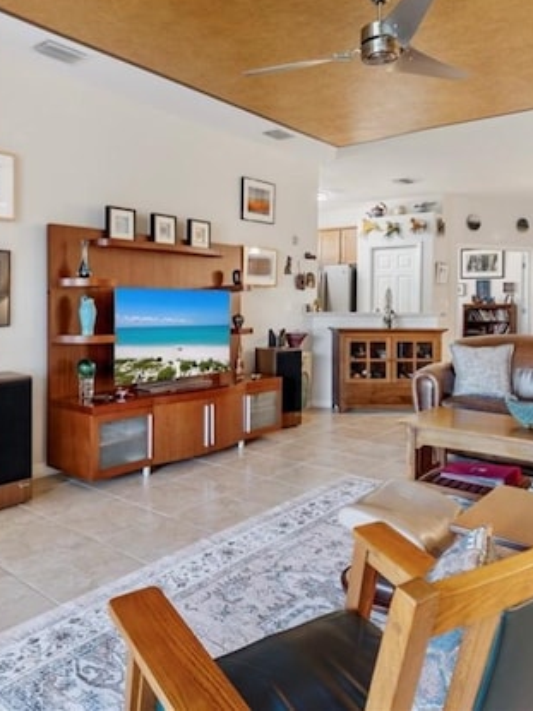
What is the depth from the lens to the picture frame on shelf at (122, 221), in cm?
425.4
